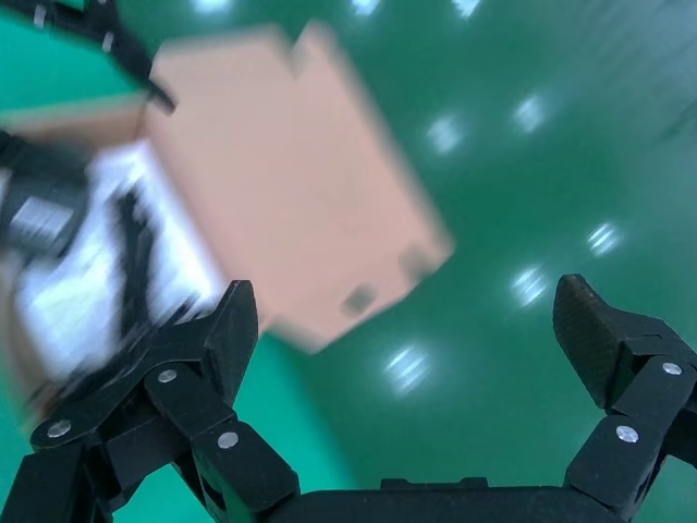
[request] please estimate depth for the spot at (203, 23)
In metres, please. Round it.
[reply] Somewhere near 0.56m.
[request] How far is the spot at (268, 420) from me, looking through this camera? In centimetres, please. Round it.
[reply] Estimated at 43cm.
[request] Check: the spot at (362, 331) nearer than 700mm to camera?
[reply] Yes.
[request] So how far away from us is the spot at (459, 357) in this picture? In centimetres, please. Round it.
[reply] 53cm from the camera.
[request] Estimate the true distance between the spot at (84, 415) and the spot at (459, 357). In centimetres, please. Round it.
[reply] Roughly 48cm.
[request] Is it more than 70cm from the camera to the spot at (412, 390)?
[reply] No.
